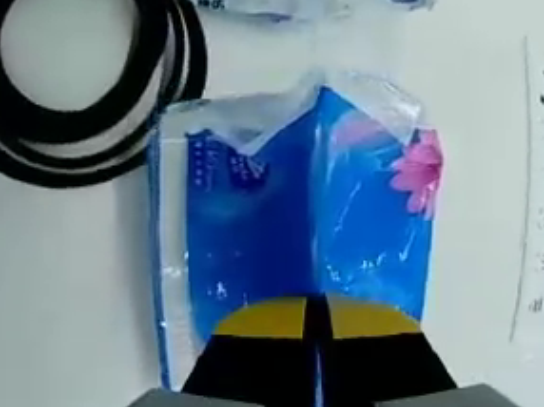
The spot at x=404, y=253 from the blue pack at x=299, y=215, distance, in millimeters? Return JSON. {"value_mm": 45}
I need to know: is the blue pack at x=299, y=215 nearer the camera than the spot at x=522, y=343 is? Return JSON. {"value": true}
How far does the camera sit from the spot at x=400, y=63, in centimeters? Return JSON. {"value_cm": 23.4}
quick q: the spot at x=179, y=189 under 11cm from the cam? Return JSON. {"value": false}
